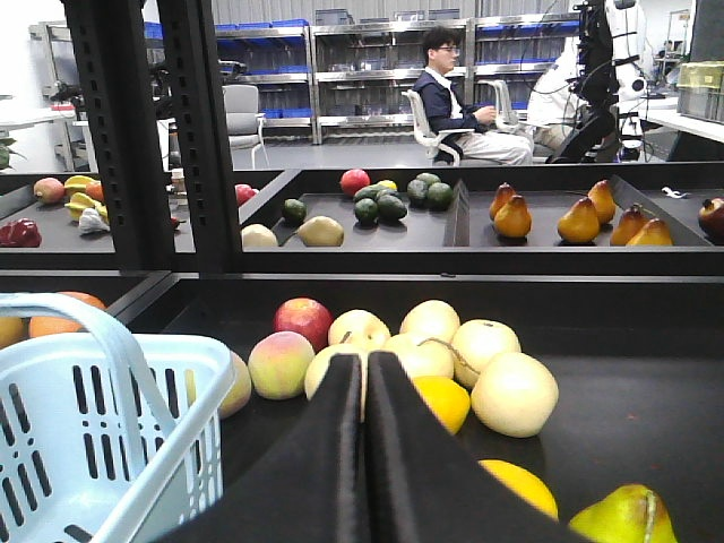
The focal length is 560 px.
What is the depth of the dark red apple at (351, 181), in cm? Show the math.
Actual size ≈ 8.0 cm
Edges: (342, 188), (366, 172)
Size in pixels = √((366 - 342)² + (188 - 172)²) = 29 px
Depth = focal length · actual size / size in pixels = 560 · 8.0 / 29 = 154.5 cm
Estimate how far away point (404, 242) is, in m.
1.16
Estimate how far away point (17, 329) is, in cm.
74.9
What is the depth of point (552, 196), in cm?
146.4
